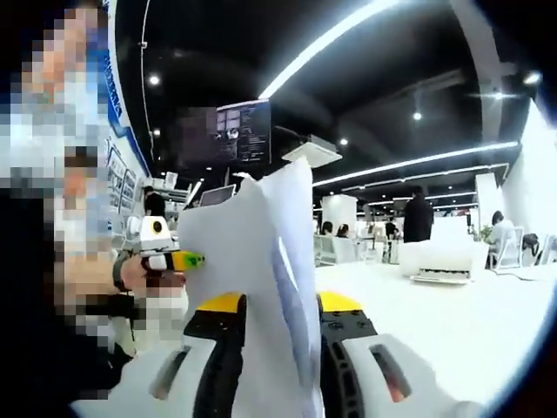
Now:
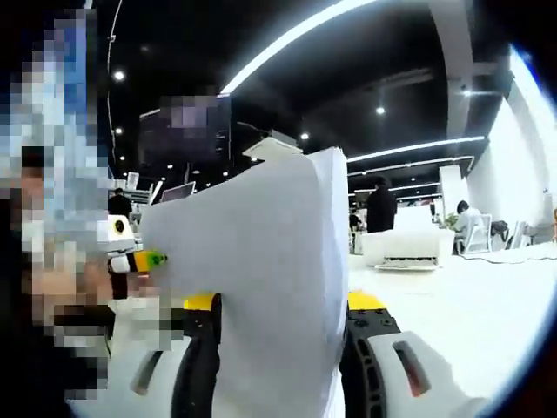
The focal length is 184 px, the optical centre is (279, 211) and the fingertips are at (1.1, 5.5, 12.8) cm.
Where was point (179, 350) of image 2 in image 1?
[204, 353]
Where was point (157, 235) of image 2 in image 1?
[192, 238]
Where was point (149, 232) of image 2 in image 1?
[184, 234]
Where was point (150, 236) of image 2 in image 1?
[185, 238]
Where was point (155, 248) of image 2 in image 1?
[191, 250]
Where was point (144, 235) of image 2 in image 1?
[180, 236]
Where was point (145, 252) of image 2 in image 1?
[183, 253]
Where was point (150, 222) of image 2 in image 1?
[185, 225]
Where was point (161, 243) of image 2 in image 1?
[197, 245]
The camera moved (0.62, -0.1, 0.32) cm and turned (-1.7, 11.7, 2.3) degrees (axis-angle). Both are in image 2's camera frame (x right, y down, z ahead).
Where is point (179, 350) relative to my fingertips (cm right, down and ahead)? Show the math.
Same point in image 1: (204, 353)
Lens distortion: too large to triangulate
Depth ≈ 17.7 cm
Right of the camera ≈ -14.2 cm
Down from the camera ≈ 19.9 cm
Offset = (right, down, depth) - fingertips = (-14.2, 19.9, 17.7) - (1.1, 5.5, 12.8) = (-15.3, 14.4, 4.9) cm
Would closing now pinch that exact spot? no
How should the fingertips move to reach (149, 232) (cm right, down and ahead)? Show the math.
Same point in image 1: (184, 234)
Lens distortion: too large to triangulate
Depth ≈ 22.0 cm
Right of the camera ≈ -19.1 cm
Down from the camera ≈ 3.0 cm
Offset = (right, down, depth) - fingertips = (-19.1, 3.0, 22.0) - (1.1, 5.5, 12.8) = (-20.2, -2.5, 9.2) cm
Would closing now pinch that exact spot? no
